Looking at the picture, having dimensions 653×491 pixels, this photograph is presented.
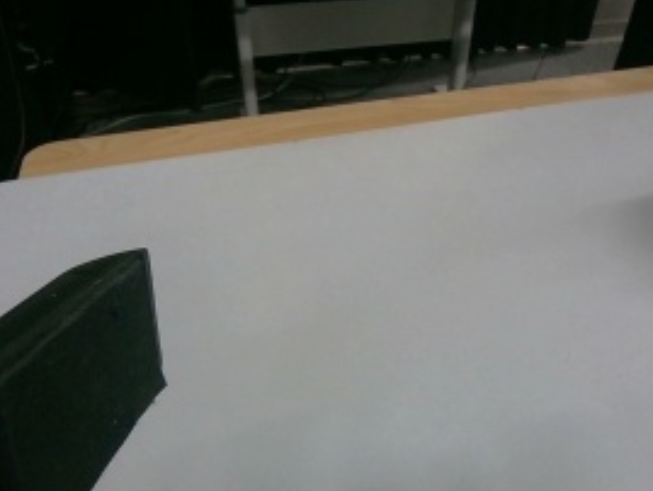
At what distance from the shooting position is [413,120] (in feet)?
1.550

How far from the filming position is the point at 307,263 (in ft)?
0.947

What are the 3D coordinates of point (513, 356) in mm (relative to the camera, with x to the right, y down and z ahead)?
(85, 50, 233)

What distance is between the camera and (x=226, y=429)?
210 mm

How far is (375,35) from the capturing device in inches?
67.85

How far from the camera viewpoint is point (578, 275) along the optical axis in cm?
27.3

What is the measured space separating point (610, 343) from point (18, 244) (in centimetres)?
31.7

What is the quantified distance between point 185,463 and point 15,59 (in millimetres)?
1344

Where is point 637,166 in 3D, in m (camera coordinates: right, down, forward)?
(0.225, -0.057, 0.365)

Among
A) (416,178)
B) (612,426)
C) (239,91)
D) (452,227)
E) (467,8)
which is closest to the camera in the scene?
(612,426)

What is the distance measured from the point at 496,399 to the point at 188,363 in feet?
0.440

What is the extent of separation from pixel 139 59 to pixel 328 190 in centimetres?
155.3

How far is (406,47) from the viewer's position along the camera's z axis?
2196 millimetres

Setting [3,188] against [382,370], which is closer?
[382,370]

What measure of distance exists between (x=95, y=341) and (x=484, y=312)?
0.213 metres

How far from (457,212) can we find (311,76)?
6.389 ft

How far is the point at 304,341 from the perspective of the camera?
0.803ft

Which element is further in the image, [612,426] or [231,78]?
[231,78]

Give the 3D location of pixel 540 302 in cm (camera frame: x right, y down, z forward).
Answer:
(10.8, 2.9, 25.9)

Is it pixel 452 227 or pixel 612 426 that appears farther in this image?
pixel 452 227

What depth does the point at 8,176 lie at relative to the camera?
4.415ft

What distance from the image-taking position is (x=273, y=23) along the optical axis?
1.649 m

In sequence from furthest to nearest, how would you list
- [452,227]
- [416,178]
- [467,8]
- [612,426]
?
[467,8] → [416,178] → [452,227] → [612,426]
